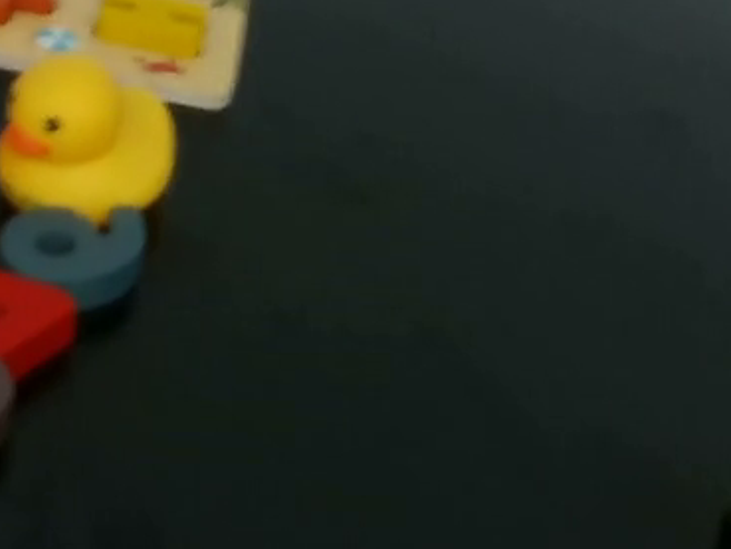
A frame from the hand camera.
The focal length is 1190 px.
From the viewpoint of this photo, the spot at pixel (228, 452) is 24.2 centimetres away.
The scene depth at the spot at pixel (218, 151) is 31.3 centimetres.
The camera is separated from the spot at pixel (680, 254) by 32.9 centimetres.
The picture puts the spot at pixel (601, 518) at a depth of 25.5 centimetres.
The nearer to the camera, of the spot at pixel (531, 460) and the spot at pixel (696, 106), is the spot at pixel (531, 460).
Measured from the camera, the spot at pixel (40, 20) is 32.5 centimetres away.
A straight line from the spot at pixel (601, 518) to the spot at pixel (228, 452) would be 7.9 centimetres long.
